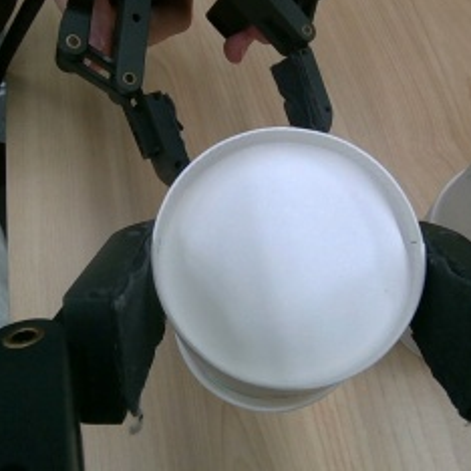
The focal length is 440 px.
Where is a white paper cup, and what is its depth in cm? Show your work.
Position in the image: (290, 250)
Opposite edges: (169, 321), (407, 202)
Size in the image = √((407 - 169)² + (321 - 202)²) = 266 px
True size ≈ 5.3 cm
Depth = focal length × true size / size in the image = 440 × 5.3 / 266 = 8.8 cm
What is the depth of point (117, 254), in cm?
8.3
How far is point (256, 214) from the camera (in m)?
0.090
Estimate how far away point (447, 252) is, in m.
0.085
